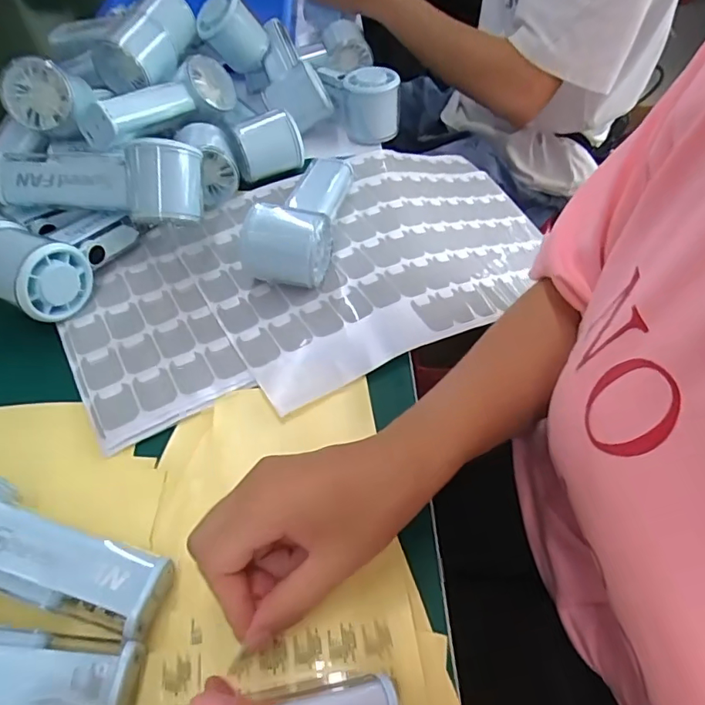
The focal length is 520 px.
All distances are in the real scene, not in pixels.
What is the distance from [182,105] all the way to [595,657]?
0.550 meters

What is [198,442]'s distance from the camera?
0.333m

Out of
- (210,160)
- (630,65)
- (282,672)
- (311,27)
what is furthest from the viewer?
(311,27)

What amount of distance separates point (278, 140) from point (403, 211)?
139 millimetres

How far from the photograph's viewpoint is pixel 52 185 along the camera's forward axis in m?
0.403

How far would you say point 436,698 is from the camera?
24.5 cm

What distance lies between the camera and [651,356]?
22.0 cm

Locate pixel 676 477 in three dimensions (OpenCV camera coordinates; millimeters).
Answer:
(131, 51, 208)

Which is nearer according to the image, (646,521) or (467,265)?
(646,521)

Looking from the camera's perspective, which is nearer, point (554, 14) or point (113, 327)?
point (113, 327)

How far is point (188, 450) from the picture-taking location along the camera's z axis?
0.329m

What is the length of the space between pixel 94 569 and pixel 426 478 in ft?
0.562

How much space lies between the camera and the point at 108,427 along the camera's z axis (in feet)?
1.093

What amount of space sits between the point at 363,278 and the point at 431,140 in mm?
510

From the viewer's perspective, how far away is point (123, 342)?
38.1cm

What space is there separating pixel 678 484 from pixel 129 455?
0.973 feet

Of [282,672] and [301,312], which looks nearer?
[282,672]

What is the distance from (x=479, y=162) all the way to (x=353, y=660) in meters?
0.696

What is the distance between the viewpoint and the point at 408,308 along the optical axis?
0.399m

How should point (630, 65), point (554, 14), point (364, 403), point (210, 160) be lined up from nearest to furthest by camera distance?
point (364, 403) → point (210, 160) → point (554, 14) → point (630, 65)

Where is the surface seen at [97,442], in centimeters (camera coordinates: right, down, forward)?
(-16.3, 5.7, 33.0)

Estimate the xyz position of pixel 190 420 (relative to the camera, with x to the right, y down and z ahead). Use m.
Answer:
(-0.107, 0.045, 0.341)

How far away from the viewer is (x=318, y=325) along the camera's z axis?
38.7cm
